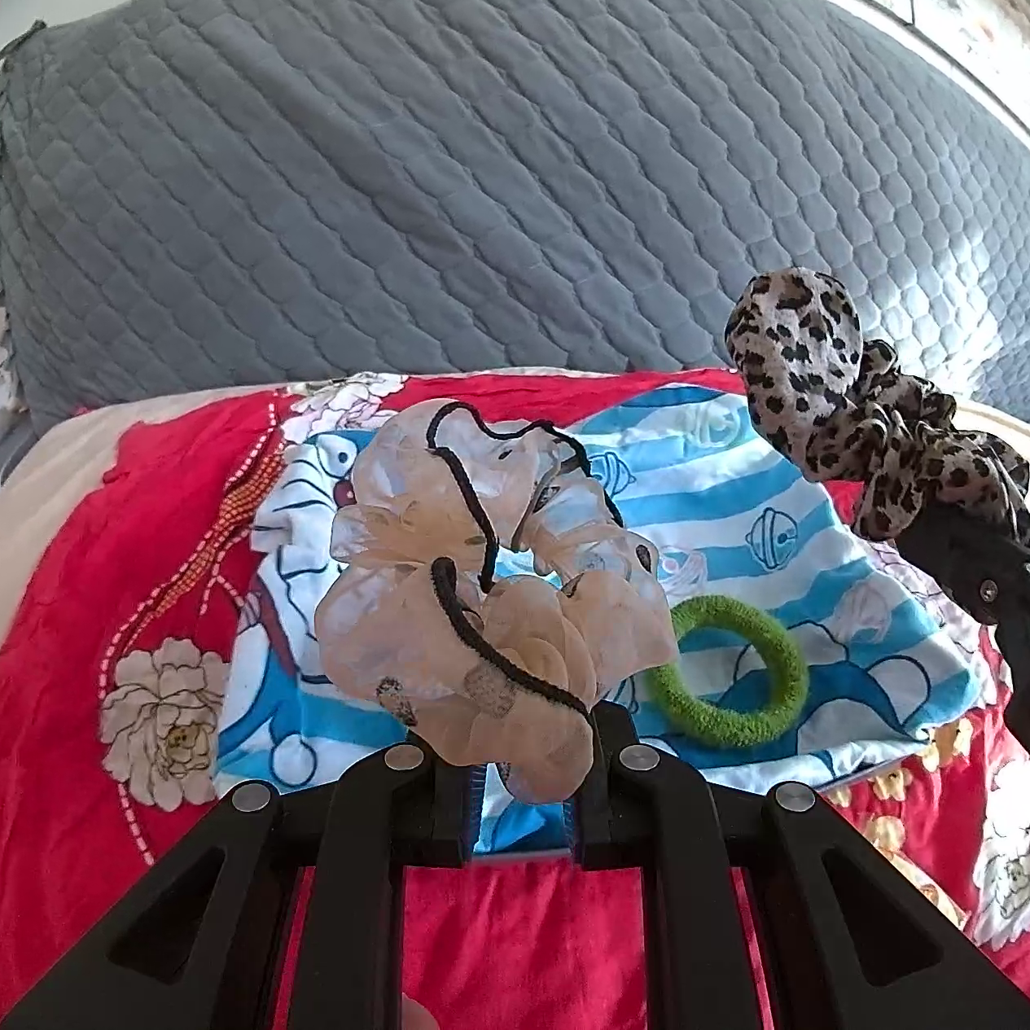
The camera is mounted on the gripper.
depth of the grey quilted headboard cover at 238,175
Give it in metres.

approx. 0.339 m

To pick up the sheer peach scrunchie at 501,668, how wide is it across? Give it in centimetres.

approx. 6.9 cm

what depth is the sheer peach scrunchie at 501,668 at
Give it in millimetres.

approx. 82 mm

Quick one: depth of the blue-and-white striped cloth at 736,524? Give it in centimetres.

approx. 29.5 cm

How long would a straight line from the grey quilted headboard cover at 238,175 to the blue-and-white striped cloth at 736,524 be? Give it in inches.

approx. 21.1 in

